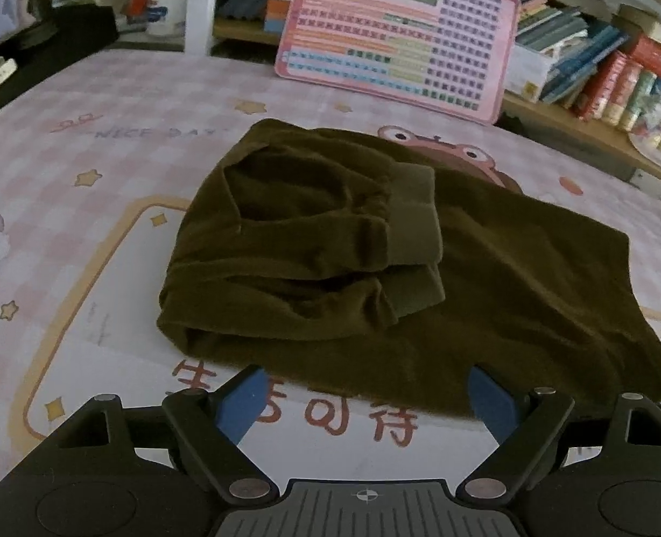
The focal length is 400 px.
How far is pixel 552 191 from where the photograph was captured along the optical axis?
42.8cm

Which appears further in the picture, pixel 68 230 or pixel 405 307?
pixel 68 230

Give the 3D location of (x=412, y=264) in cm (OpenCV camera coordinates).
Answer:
(4.7, -0.2, 22.8)

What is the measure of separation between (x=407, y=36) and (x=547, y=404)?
1.745 feet

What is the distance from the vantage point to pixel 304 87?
1.620 ft

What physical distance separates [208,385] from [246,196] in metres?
0.109

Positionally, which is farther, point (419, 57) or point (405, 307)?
point (419, 57)

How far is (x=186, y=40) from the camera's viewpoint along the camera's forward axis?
1.736 ft

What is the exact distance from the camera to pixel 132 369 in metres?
0.199

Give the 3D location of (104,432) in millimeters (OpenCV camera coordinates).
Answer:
(-56, 39, 81)

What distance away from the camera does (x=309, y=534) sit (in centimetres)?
4.9

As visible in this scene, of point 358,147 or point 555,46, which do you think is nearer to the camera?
point 358,147

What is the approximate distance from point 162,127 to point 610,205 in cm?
56.0

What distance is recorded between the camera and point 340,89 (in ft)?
1.668

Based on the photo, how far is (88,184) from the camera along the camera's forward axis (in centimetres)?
29.7

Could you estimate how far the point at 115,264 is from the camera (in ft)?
0.810

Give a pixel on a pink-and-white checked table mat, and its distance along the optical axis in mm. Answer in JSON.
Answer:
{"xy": [114, 128], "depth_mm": 363}

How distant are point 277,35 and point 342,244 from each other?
0.461 m
